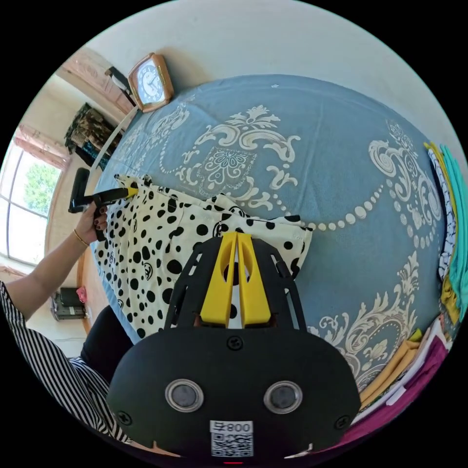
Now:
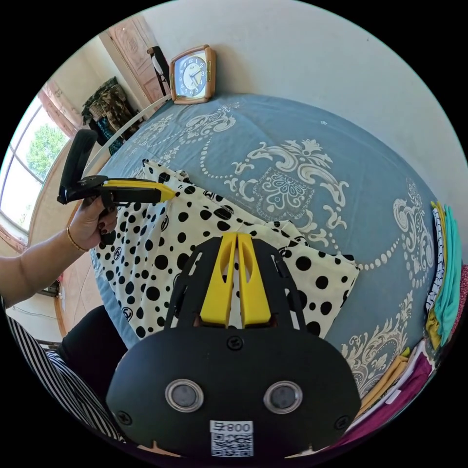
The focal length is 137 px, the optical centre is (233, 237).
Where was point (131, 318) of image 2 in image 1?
[123, 307]
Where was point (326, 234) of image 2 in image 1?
[269, 197]
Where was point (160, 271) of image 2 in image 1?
[137, 264]
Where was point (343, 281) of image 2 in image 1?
[287, 247]
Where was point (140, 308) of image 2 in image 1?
[128, 298]
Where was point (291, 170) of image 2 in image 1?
[233, 142]
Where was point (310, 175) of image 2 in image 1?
[253, 141]
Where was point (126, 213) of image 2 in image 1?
[111, 223]
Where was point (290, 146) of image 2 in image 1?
[234, 120]
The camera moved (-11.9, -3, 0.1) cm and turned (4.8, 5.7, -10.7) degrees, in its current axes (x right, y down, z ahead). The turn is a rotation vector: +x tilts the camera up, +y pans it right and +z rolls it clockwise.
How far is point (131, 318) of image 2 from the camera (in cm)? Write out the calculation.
Match in image 1: (123, 307)
Lens distortion: too large to triangulate
Depth by eye ≈ 20.5 cm
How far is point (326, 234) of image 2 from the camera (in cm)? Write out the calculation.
Match in image 1: (269, 197)
Lens distortion: too large to triangulate
Depth by eye ≈ 21.0 cm
